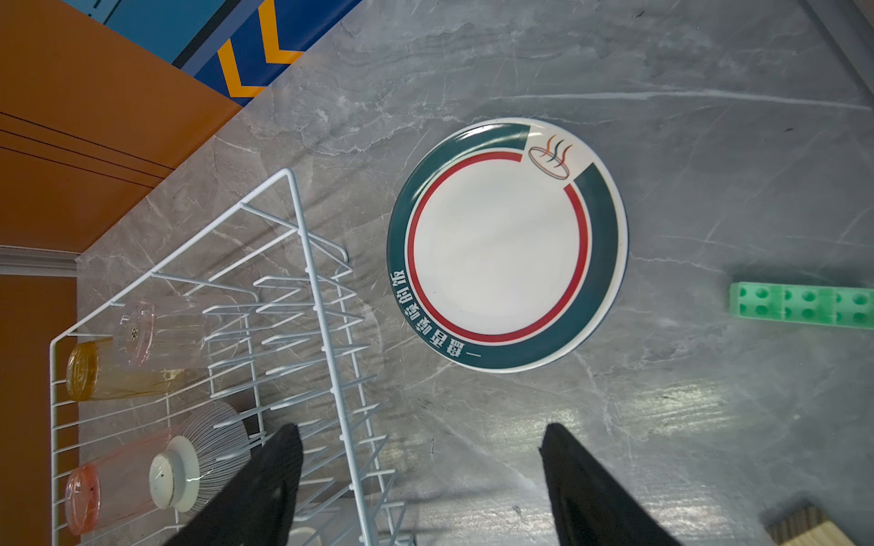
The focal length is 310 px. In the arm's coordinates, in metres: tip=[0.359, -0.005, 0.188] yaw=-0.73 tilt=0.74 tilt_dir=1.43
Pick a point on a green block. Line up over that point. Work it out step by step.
Green block: pixel (757, 294)
Going straight down, the gripper lands at: (511, 362)
Error right in the picture ≈ 0.143 m
Error up in the picture ≈ 0.044 m
Picture right, in the arm's axes = (cos(yaw), sin(yaw)) = (cos(-0.73), sin(-0.73)) = (0.745, -0.667)
Picture up, in the arm's axes = (-sin(yaw), cos(yaw)) = (0.667, 0.745)
Move = error right × picture right + error up × picture up = 0.143 × (0.745, -0.667) + 0.044 × (0.667, 0.745) = (0.136, -0.063) m
Goal = tip + move = (0.359, -0.005) + (0.136, -0.063) = (0.495, -0.068) m
Distance to move = √(0.136² + (-0.063)²) = 0.150 m
Already lined up (within 0.02 m)? 0.150 ≥ 0.02, so no
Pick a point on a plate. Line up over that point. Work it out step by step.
Plate: pixel (508, 226)
Going straight down, the gripper lands at: (511, 362)
Error right in the picture ≈ -0.002 m
Error up in the picture ≈ 0.096 m
Picture right, in the arm's axes = (cos(yaw), sin(yaw)) = (cos(-0.73), sin(-0.73)) = (0.745, -0.667)
Picture up, in the arm's axes = (-sin(yaw), cos(yaw)) = (0.667, 0.745)
Move = error right × picture right + error up × picture up = -0.002 × (0.745, -0.667) + 0.096 × (0.667, 0.745) = (0.063, 0.073) m
Goal = tip + move = (0.359, -0.005) + (0.063, 0.073) = (0.422, 0.068) m
Distance to move = √(0.063² + 0.073²) = 0.096 m
Already lined up (within 0.02 m)? 0.096 ≥ 0.02, so no
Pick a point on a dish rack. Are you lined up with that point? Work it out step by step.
Dish rack: pixel (289, 326)
Going straight down, the gripper lands at: (511, 362)
Error right in the picture ≈ -0.268 m
Error up in the picture ≈ 0.013 m
Picture right, in the arm's axes = (cos(yaw), sin(yaw)) = (cos(-0.73), sin(-0.73)) = (0.745, -0.667)
Picture up, in the arm's axes = (-sin(yaw), cos(yaw)) = (0.667, 0.745)
Move = error right × picture right + error up × picture up = -0.268 × (0.745, -0.667) + 0.013 × (0.667, 0.745) = (-0.191, 0.188) m
Goal = tip + move = (0.359, -0.005) + (-0.191, 0.188) = (0.168, 0.183) m
Distance to move = √((-0.191)² + 0.188²) = 0.268 m
Lined up (within 0.02 m)? 0.268 ≥ 0.02, so no
